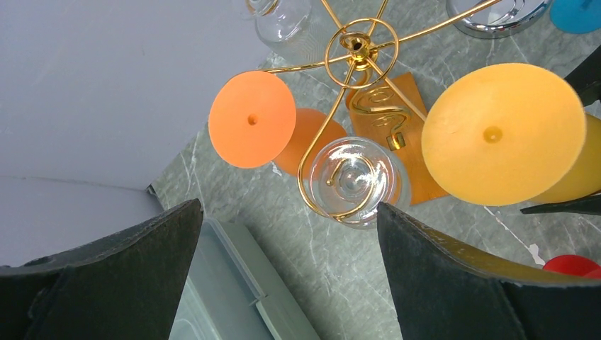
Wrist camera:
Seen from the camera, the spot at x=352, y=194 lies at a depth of 198 mm.
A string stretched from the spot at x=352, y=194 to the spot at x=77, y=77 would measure 490 mm.
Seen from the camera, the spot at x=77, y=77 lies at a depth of 467 mm.
